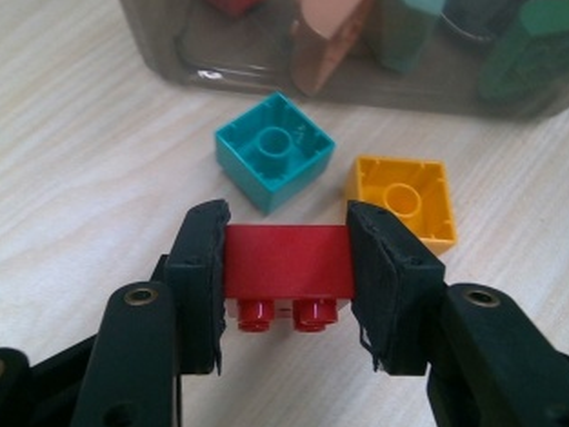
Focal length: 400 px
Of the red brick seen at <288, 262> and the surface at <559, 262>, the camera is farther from the surface at <559, 262>.
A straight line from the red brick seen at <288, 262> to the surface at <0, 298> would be 10.8 centimetres long.
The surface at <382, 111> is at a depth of 18.3 centimetres.
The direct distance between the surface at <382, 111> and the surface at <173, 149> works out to 9.5 centimetres.
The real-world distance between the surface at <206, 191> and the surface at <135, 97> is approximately 5.9 centimetres.
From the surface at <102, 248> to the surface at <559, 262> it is 17.4 centimetres.
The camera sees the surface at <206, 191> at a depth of 15.7 centimetres.
